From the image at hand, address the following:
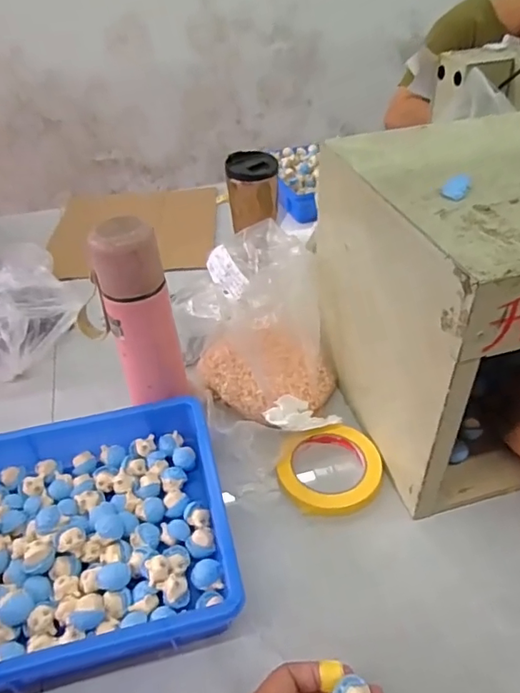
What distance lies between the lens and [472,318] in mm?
359

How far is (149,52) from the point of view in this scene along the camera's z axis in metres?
1.887

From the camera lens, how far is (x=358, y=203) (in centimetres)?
49.2

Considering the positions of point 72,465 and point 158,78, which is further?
point 158,78

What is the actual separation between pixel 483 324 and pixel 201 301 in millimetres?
383

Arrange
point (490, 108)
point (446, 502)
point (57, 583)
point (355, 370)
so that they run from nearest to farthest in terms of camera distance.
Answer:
point (57, 583), point (446, 502), point (355, 370), point (490, 108)

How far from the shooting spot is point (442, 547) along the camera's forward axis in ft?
1.633

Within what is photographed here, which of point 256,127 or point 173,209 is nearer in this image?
point 173,209

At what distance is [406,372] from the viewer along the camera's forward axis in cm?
46.7

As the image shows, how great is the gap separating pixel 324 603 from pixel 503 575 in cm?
16.9

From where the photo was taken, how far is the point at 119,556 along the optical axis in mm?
475

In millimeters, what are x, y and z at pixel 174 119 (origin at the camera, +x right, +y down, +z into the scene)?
(-331, -880, 2019)

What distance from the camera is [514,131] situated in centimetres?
52.6

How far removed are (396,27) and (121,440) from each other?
2135 millimetres

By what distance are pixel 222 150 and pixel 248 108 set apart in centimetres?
18.9

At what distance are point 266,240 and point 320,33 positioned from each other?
1681 millimetres

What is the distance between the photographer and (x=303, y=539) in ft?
1.644

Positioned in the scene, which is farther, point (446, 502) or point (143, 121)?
point (143, 121)

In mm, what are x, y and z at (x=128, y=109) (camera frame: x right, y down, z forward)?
(-497, -898, 1973)

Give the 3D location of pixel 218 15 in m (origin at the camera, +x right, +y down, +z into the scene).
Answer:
(-0.148, -1.193, 1.875)

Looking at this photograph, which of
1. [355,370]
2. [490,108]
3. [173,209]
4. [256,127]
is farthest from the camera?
[256,127]

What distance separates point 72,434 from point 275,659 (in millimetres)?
303

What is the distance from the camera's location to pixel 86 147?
2.006m
